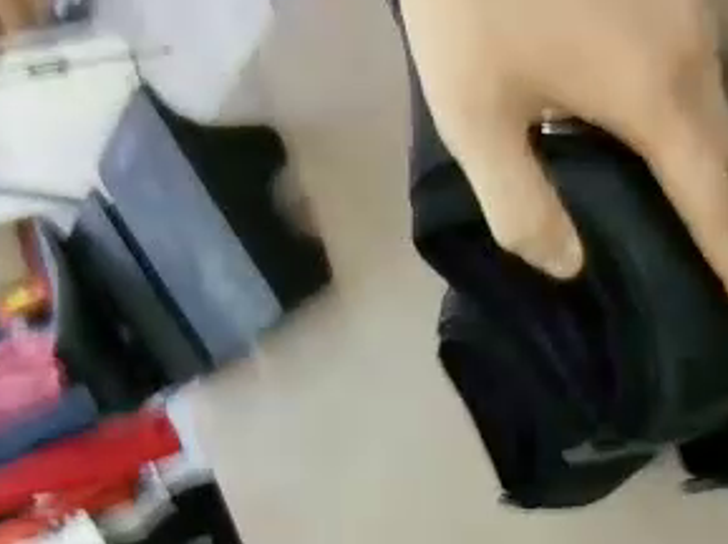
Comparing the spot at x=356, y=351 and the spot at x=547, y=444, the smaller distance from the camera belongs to the spot at x=547, y=444.
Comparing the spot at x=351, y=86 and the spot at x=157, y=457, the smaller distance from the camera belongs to the spot at x=351, y=86.
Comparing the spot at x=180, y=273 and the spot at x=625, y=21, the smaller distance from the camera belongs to the spot at x=625, y=21.
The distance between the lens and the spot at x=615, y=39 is twelve inches.
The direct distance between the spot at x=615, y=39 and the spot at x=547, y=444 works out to eleven inches.
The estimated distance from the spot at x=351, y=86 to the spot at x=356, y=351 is ten inches.
